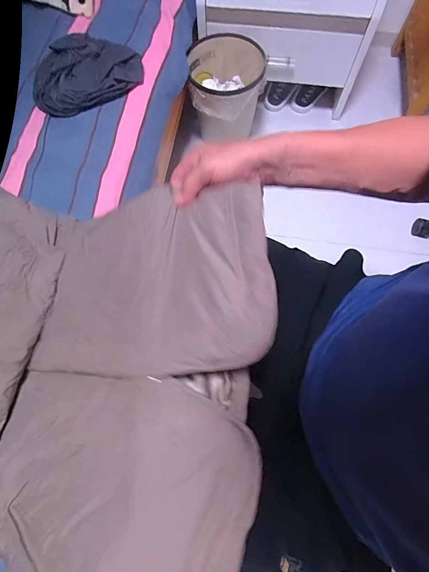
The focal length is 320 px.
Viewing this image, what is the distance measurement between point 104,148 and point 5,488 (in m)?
0.644

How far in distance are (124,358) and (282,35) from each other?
3.323 ft

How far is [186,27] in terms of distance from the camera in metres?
0.884

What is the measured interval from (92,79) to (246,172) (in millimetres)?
557

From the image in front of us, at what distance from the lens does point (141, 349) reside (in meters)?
0.410

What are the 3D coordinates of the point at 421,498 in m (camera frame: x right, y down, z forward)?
(0.151, 0.155, 0.234)

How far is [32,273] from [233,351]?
38.8cm

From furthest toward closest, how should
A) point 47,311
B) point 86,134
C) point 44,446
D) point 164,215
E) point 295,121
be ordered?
point 295,121, point 86,134, point 47,311, point 44,446, point 164,215

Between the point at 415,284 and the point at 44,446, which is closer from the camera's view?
the point at 415,284

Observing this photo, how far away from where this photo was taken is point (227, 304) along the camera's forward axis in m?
0.362

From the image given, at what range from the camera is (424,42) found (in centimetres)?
97.6

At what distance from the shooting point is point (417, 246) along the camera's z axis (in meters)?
1.011

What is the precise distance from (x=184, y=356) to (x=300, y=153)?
0.274m

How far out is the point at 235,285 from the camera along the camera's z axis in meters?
0.357

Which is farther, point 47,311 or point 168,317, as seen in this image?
point 47,311

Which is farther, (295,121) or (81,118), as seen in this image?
(295,121)

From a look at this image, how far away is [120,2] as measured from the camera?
887 millimetres

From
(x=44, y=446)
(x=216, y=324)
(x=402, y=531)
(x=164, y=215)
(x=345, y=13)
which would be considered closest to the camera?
(x=402, y=531)

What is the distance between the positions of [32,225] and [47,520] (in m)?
0.442

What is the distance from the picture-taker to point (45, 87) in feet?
2.419

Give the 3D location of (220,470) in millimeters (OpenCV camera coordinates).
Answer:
(7, 205, 357)

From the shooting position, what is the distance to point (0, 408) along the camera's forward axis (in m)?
0.474

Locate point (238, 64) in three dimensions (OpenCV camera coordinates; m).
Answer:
(0.077, -0.697, 1.009)
